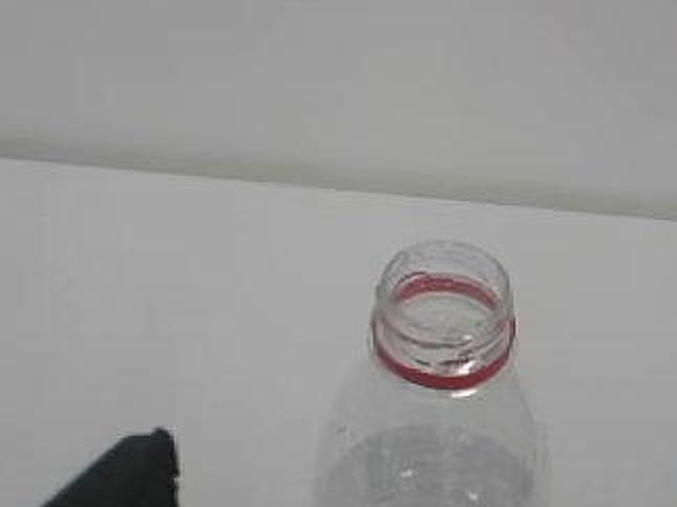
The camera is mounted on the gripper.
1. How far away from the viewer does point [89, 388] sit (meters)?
roughly 0.484 metres
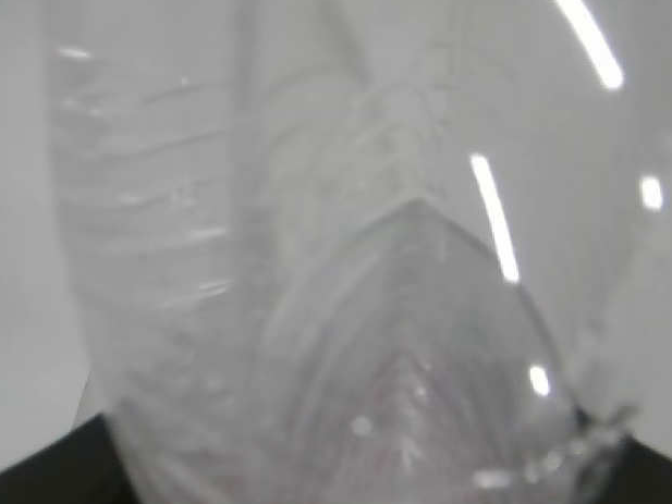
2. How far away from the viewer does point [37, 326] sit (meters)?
roughly 0.362 metres
